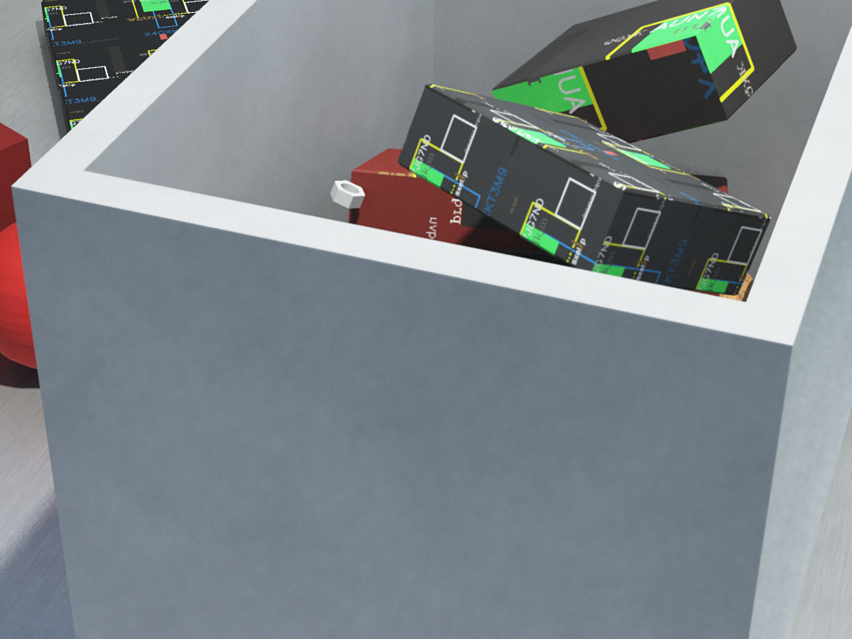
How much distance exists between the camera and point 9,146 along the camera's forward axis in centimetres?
77.5

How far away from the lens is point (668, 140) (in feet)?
2.373

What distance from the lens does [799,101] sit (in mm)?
695

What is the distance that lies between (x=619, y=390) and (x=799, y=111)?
0.295m

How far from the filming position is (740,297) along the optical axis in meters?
0.686

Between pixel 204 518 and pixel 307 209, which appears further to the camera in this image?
pixel 307 209

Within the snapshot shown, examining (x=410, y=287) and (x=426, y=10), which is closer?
(x=410, y=287)

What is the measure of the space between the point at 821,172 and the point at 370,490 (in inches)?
5.66

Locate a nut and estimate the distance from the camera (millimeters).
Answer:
[347, 194], 606 millimeters

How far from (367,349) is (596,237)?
0.266 feet

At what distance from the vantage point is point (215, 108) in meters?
0.545

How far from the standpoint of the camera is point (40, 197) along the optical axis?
0.465 metres

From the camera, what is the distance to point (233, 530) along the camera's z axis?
508 millimetres

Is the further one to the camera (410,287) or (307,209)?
(307,209)

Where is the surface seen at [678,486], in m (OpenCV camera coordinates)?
(0.061, 0.041, 0.445)

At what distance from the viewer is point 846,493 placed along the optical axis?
709mm

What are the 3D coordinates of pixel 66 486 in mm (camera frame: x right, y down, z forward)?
(-103, 48, 521)

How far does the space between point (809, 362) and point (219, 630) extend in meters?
0.188
